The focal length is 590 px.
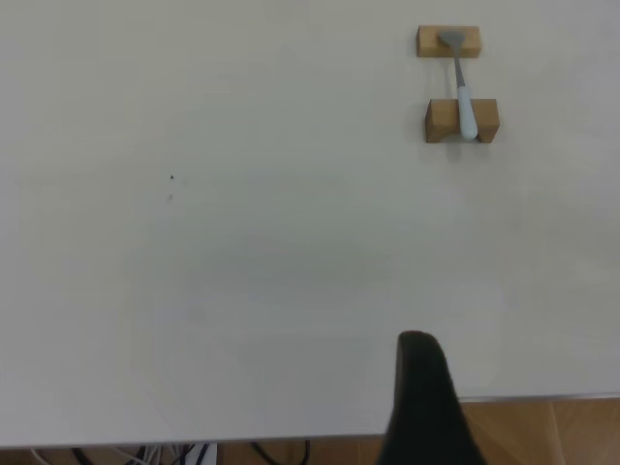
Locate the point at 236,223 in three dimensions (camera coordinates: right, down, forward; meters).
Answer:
(-0.070, -0.014, 0.520)

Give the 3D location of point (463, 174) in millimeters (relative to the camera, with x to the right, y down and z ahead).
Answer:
(134, -59, 541)

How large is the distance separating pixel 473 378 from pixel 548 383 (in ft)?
0.190

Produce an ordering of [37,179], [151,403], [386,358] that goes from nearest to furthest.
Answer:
1. [386,358]
2. [151,403]
3. [37,179]

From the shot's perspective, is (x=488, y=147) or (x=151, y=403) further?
(x=488, y=147)

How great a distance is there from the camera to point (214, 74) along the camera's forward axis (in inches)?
23.12

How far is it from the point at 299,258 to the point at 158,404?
16.1 centimetres

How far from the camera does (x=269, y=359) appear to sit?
47.1 cm

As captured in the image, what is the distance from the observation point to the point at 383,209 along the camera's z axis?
527mm

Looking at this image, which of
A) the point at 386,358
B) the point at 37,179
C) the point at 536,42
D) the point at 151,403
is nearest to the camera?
the point at 386,358

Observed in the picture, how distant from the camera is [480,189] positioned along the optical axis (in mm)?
535

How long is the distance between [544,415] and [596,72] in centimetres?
94.7

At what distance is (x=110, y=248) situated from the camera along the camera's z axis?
0.510 metres

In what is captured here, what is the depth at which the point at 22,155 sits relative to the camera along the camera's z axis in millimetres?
547

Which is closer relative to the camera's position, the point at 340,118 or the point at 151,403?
the point at 151,403

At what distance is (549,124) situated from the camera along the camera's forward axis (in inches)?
22.24

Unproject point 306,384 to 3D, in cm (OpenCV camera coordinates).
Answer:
(-0.8, 11.3, 46.3)

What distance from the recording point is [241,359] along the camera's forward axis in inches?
18.54

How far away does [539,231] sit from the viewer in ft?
1.702

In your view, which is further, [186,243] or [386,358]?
[186,243]

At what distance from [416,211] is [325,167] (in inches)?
3.65

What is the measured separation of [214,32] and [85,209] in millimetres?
226

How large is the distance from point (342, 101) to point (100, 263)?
0.881 feet
